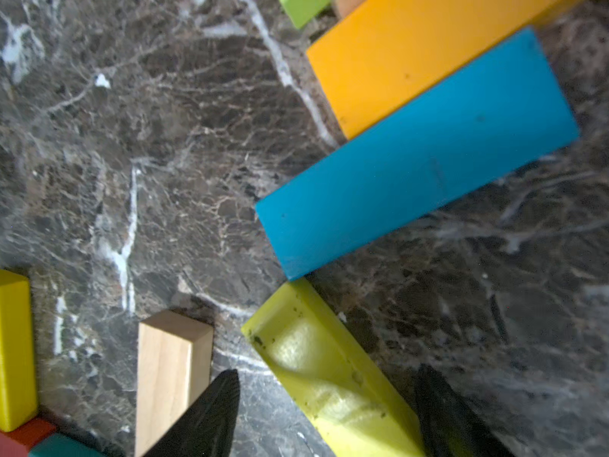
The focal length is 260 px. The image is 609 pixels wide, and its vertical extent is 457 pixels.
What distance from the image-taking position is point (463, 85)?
6.8 centimetres

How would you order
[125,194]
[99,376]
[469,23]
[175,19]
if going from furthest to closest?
1. [99,376]
2. [125,194]
3. [175,19]
4. [469,23]

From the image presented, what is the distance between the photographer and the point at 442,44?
0.07 m

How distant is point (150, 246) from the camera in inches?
5.21

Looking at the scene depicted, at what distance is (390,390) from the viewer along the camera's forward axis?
0.302 ft

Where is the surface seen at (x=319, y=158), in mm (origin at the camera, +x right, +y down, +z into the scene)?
(6, -25, 98)

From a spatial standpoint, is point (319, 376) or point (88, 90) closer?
point (319, 376)

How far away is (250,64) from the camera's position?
10.4cm

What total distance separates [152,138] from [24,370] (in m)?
0.17

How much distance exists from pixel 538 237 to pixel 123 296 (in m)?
0.18

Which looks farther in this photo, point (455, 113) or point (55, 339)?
point (55, 339)

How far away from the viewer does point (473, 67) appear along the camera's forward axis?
67 mm

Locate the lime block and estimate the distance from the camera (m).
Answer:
(301, 336), 0.090 m

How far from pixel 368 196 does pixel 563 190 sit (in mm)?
59

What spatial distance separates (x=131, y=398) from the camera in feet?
0.49

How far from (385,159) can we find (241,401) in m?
0.12

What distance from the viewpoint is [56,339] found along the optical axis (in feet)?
0.55

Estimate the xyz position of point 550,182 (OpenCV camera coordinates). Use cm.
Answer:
(7.5, -1.3, 7.3)
